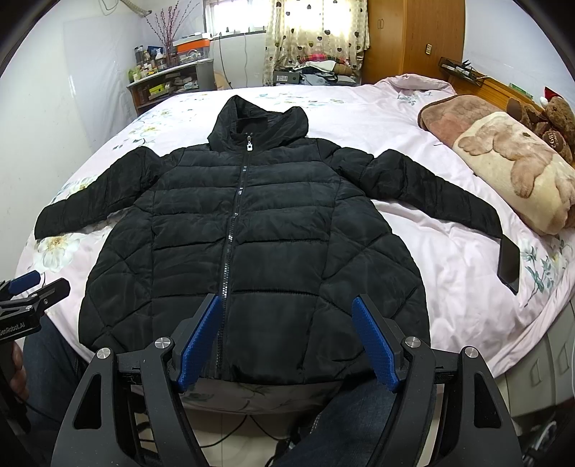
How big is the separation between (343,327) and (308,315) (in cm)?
4.1

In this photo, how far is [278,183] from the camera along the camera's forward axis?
408 millimetres

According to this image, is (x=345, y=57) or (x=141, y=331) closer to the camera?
(x=141, y=331)

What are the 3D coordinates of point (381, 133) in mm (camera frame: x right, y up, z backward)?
(319, 364, -631)

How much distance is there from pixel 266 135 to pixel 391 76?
4.552ft

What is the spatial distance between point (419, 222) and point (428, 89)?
1.14 meters

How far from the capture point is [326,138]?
593 millimetres

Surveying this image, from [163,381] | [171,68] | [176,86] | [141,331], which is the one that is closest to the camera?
[163,381]

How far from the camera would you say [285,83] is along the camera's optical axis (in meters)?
1.52

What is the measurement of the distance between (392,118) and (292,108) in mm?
485

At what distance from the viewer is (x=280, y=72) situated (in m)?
1.50

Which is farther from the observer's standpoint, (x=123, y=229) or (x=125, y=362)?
(x=123, y=229)

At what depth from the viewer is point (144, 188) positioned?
40.7 centimetres

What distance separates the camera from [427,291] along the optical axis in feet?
0.91

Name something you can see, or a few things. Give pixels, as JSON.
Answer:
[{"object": "teddy-bear print pillow", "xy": [518, 169]}]

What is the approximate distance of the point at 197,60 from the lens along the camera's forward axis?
124.3 cm

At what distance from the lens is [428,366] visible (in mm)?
59

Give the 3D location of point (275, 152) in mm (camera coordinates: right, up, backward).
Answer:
(-23, 206, -483)
